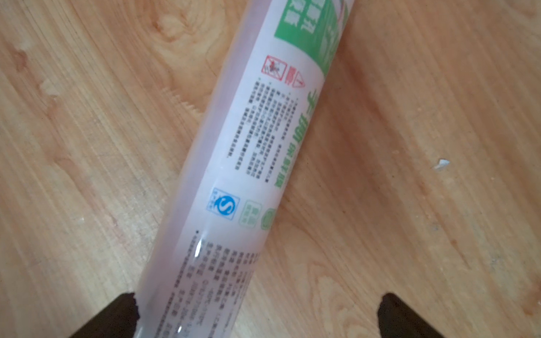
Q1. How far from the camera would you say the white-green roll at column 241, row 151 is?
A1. 104 millimeters

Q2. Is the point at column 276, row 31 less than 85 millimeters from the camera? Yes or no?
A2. no

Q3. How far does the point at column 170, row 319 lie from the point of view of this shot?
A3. 96 millimeters

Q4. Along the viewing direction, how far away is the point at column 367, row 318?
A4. 155 millimeters

